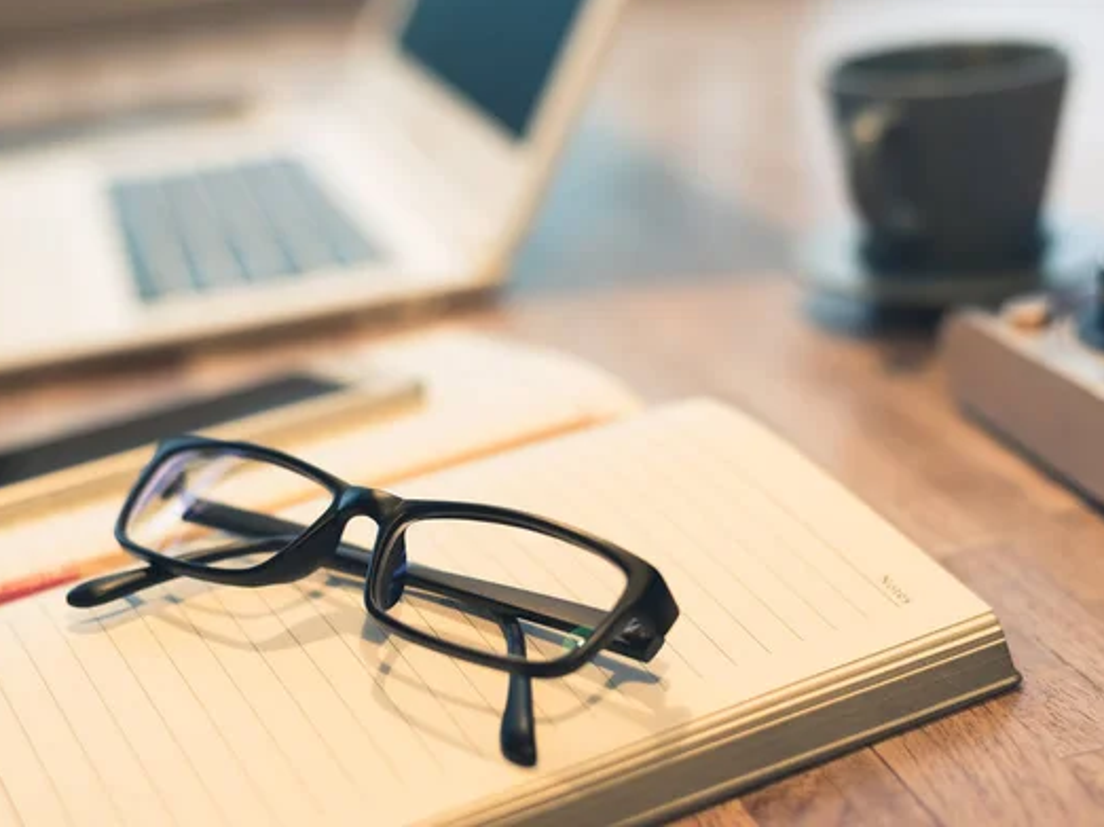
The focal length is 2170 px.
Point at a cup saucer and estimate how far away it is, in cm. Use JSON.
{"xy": [942, 286], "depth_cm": 86.9}
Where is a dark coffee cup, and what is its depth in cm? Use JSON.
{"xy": [950, 153], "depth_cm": 84.4}
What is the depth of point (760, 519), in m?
0.676
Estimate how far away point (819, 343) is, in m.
0.896
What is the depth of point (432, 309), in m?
0.973
